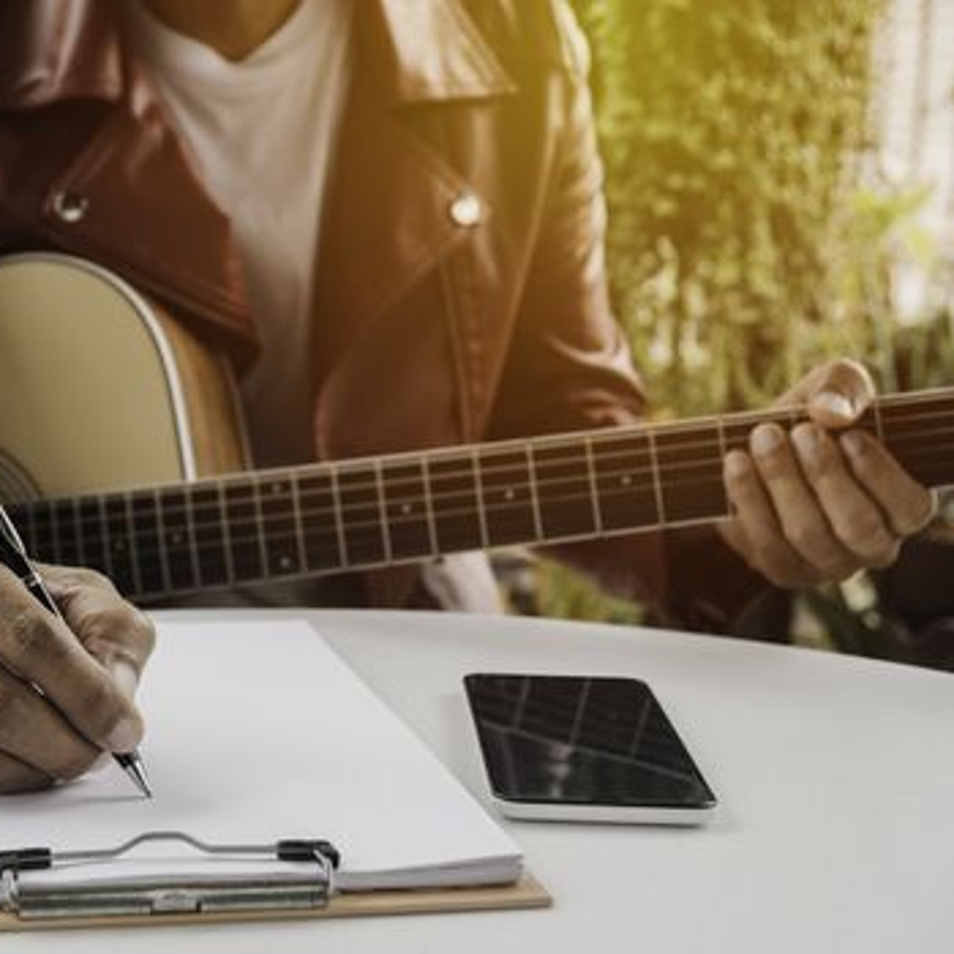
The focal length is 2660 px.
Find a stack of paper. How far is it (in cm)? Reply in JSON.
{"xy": [203, 770], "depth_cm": 83.3}
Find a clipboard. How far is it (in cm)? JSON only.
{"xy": [132, 851], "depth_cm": 76.0}
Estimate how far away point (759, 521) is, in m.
1.123
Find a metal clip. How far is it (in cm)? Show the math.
Location: (170, 887)
Edges: (1, 887), (333, 876)
Span in pixels = sqrt((333 - 1)^2 + (887 - 876)^2) = 332 px
Actual span ≈ 9.2 cm
Depth = focal length * actual span / span in pixels = 2660 * 9.2 / 332 = 73.7 cm
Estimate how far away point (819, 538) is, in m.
1.116
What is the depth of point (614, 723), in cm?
90.1
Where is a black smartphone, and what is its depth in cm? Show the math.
Location: (584, 750)
Edges: (467, 701), (715, 797)
Span in pixels = sqrt((715 - 467)^2 + (797 - 701)^2) = 266 px
Actual span ≈ 8.7 cm
Depth = focal length * actual span / span in pixels = 2660 * 8.7 / 266 = 87.0 cm
